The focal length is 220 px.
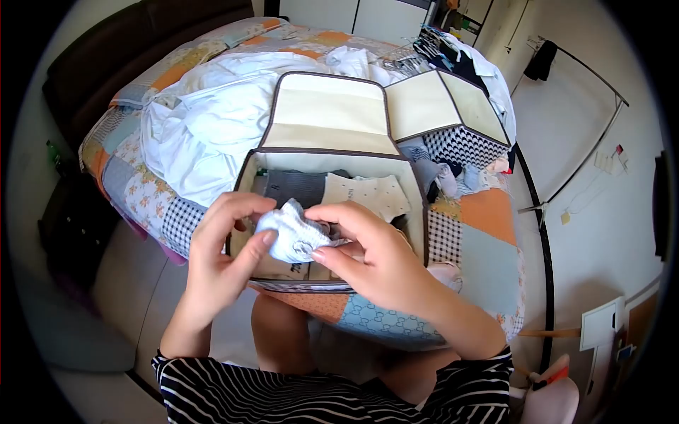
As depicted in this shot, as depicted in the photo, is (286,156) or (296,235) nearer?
(296,235)

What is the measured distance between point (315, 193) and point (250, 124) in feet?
0.64

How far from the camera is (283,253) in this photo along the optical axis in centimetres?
19.1

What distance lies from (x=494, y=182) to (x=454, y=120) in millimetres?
311

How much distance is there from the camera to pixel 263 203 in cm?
17.9

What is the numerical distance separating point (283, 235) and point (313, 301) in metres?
0.23

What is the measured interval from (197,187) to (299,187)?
246mm

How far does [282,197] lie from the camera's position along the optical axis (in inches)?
12.29

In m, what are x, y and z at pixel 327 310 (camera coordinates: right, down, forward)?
(-0.013, 0.191, 0.365)

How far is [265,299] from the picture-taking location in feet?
1.32

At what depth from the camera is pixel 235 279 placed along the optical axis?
6.56 inches

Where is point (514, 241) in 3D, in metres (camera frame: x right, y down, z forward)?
(0.515, 0.102, 0.459)

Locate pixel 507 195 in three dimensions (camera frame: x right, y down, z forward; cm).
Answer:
(57.8, -3.5, 55.8)

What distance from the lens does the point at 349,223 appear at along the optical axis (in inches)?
7.13

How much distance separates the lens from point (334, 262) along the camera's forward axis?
0.18 m

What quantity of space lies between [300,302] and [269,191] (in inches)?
8.29

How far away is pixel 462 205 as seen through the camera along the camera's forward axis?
1.658ft

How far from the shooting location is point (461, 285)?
1.092ft

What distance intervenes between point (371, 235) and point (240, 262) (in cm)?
11.4
